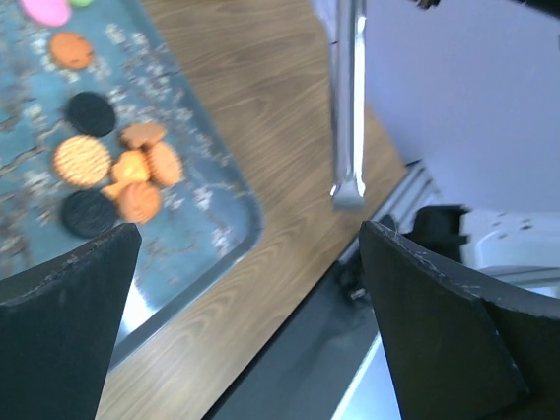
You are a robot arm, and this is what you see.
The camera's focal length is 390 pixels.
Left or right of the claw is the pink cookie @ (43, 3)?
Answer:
Left!
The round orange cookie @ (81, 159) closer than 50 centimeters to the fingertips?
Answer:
Yes
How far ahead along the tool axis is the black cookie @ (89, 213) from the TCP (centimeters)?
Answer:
Roughly 11.5 centimeters.
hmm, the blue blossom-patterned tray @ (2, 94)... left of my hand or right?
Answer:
Hmm, left.
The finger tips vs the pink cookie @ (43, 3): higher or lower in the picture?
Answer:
In the picture, the finger tips appear lower than the pink cookie @ (43, 3).
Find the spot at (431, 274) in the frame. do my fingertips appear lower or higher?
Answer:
In the frame, the fingertips appear higher than the spot at (431, 274).
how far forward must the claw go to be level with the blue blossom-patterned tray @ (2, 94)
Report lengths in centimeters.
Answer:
19.5 centimeters or so.
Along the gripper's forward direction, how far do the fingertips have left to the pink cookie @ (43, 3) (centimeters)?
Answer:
It's 30.5 centimeters.
